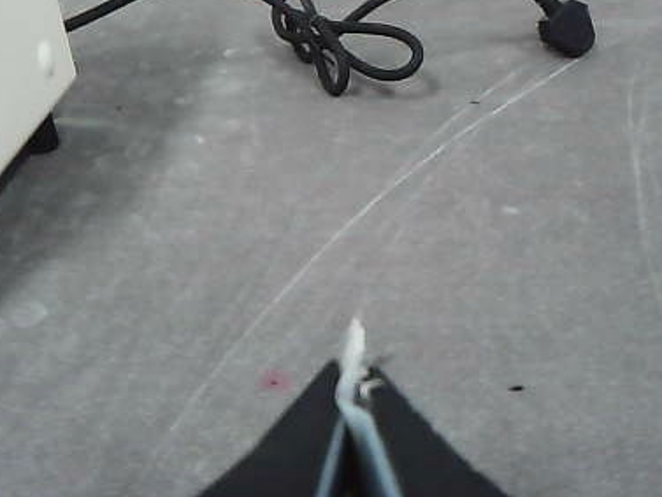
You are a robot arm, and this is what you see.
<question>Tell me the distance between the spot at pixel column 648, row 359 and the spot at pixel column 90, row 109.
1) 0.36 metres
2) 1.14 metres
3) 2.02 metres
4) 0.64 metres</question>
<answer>1)</answer>
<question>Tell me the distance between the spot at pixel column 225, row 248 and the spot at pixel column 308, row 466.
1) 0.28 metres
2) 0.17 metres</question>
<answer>1)</answer>
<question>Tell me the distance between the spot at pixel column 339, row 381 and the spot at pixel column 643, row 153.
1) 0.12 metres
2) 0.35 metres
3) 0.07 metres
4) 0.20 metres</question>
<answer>2)</answer>
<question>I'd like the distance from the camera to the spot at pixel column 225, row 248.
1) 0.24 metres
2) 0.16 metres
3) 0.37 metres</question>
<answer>3)</answer>
